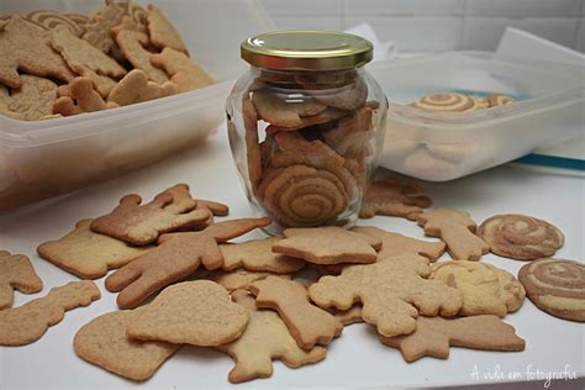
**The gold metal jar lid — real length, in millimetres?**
Around 78 millimeters long.

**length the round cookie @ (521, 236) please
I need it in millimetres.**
55 millimeters end to end.

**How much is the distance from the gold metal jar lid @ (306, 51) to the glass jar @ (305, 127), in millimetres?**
Straight line: 46 millimeters.

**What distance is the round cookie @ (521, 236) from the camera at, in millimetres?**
About 636 millimeters.

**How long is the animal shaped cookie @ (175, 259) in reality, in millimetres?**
Around 102 millimeters, longest side.

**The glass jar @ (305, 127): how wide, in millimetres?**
Something like 95 millimeters.

